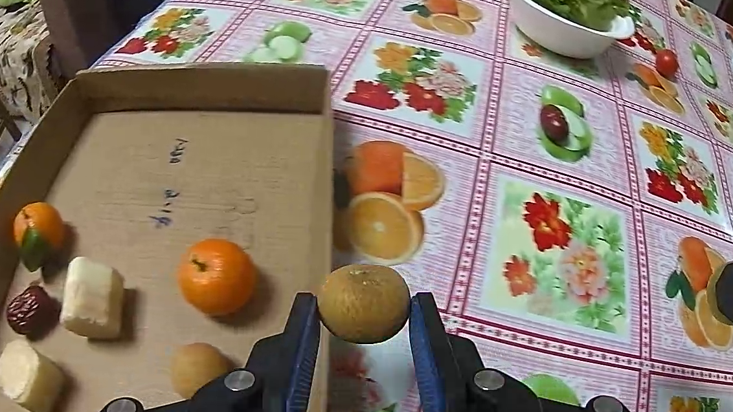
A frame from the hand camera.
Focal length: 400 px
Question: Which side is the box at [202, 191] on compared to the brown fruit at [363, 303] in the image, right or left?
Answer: left

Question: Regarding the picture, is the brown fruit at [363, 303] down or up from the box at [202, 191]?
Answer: down

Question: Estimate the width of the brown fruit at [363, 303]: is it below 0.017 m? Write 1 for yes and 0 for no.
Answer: 0

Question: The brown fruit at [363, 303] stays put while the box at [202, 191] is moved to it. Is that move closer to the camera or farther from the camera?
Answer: closer

